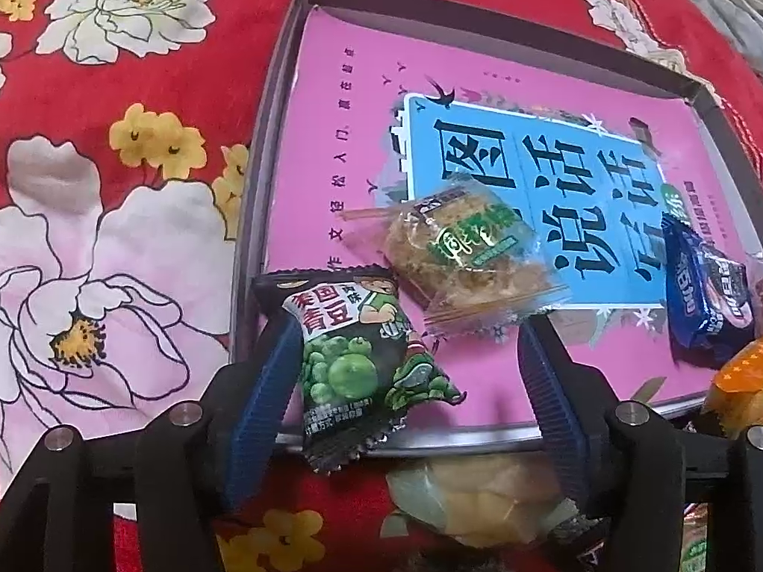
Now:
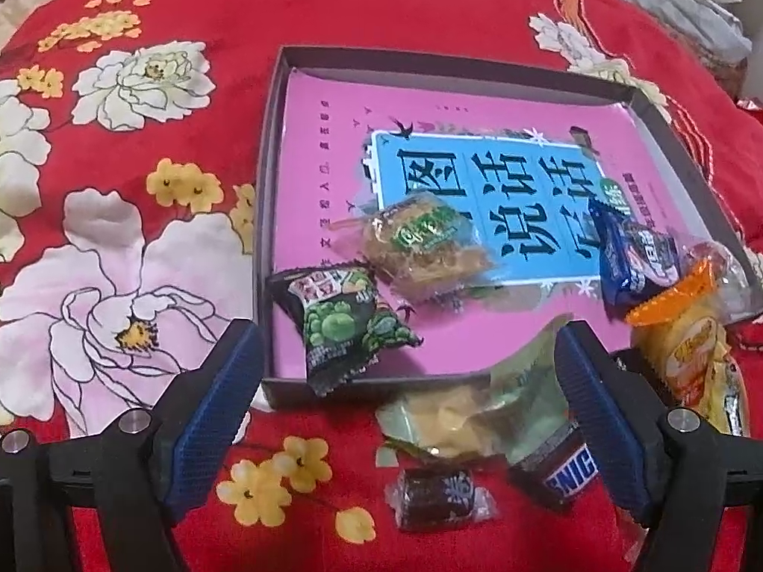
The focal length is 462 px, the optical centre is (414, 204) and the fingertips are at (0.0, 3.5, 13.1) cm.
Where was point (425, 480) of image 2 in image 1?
[447, 569]
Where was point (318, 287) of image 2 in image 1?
[326, 309]
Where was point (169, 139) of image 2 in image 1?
[146, 78]
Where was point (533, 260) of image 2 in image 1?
[590, 279]
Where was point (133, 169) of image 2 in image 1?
[95, 114]
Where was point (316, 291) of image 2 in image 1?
[322, 316]
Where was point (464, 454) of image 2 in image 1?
[502, 544]
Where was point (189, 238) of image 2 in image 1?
[157, 212]
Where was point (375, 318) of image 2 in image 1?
[406, 365]
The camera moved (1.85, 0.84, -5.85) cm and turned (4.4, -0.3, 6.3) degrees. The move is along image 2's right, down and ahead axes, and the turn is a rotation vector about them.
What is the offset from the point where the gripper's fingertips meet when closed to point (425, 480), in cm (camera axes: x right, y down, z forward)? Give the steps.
Match in image 1: (447, 569)
Lens distortion: too large to triangulate
Depth by eye ≈ 15.7 cm
Right of the camera ≈ 0.4 cm
Down from the camera ≈ 10.8 cm
From the fingertips = (right, down, depth) - fingertips = (0.4, 10.8, 15.7) - (0.0, 3.5, 13.1) = (0.4, 7.3, 2.6) cm
Between the fingers? no
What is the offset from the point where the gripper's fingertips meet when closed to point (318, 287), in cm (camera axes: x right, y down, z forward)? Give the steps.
Match in image 1: (326, 309)
Lens distortion: small
With the camera's turn undone = (326, 309) rotated by (-4.4, 0.3, -6.3) degrees = (341, 356)
Parallax in y = 356 - 287 = 69 px
Pixels from centre = 356 - 204 = 152 px
Depth = (focal length · move down - pixels from centre · move ahead) / parallax = (462 · 0.84 - 152 · (-5.85)) / 69 = (388.08 - (-889.2)) / 69 = 1277.28 / 69 = 18.5 cm
Right of the camera = (x - centre x) · depth / focal length = (318 - 414) · 18.5 / 462 = -3.8 cm
Down from the camera = (y - centre y) · depth / focal length = (287 - 204) · 18.5 / 462 = 3.3 cm
From the fingertips = (right, down, depth) - fingertips = (-3.8, 3.3, 18.5) - (0.0, 3.5, 13.1) = (-3.8, -0.2, 5.4) cm
Between the fingers? no
